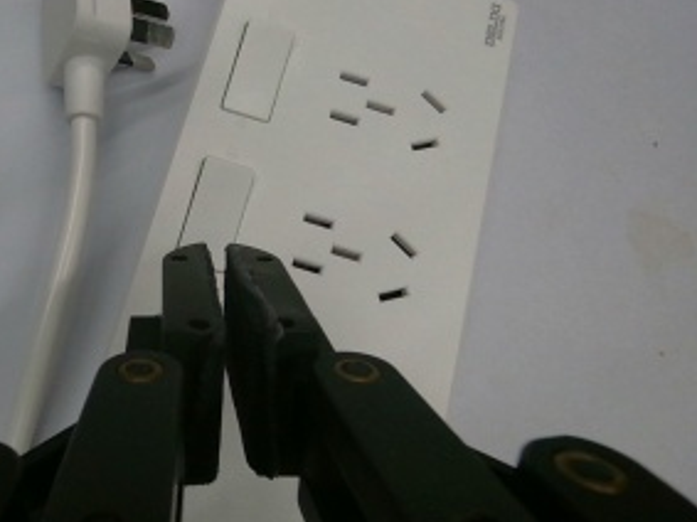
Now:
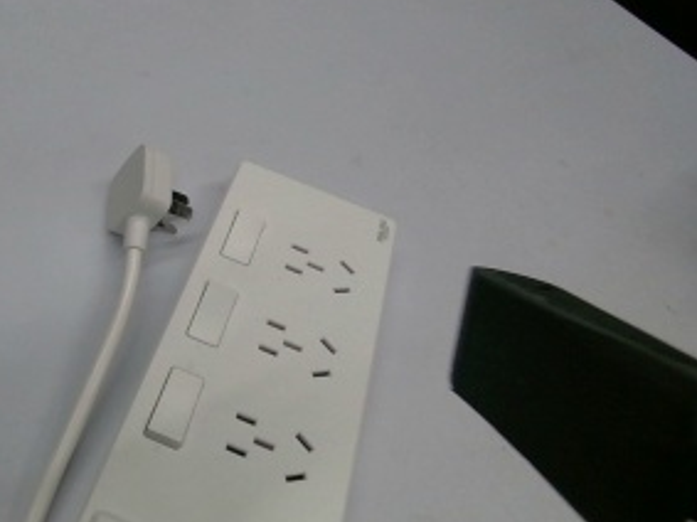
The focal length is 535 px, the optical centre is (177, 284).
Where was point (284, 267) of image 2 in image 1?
[328, 115]
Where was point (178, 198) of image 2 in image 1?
[147, 11]
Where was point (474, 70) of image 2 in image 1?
out of view
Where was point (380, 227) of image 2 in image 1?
[491, 18]
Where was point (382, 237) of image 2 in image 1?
[495, 36]
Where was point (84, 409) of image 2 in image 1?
[35, 390]
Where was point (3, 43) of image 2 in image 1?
out of view
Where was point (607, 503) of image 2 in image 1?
on the gripper
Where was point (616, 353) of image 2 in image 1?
on the gripper
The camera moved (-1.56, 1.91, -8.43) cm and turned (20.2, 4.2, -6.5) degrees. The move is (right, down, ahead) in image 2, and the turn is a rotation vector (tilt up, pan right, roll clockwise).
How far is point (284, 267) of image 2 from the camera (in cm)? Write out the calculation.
In image 1: (328, 115)
Lens distortion: small
Without the rotation = (328, 115) rotated by (-20.2, -4.2, 6.5) degrees = (288, 325)
Disparity in y = 325 - 267 = 58 px
Pixels from centre = 325 - 284 = 41 px
Depth = (focal length · move down - pixels from centre · move ahead) / disparity = (535 · 1.91 - 41 · (-8.43)) / 58 = (1021.85 - (-345.63)) / 58 = 1367.48 / 58 = 23.6 cm
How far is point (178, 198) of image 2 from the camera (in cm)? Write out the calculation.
In image 1: (147, 11)
Lens distortion: small
Without the rotation = (147, 11) rotated by (-20.2, -4.2, 6.5) degrees = (130, 215)
Disparity in x = 130 - 178 = -48 px
Pixels from centre = 130 - 177 = -47 px
Depth = (focal length · move right - pixels from centre · move ahead) / disparity = (535 · (-1.56) - (-47) · (-8.43)) / (-48) = (-834.6 - 396.21) / (-48) = -1230.81 / (-48) = 25.6 cm
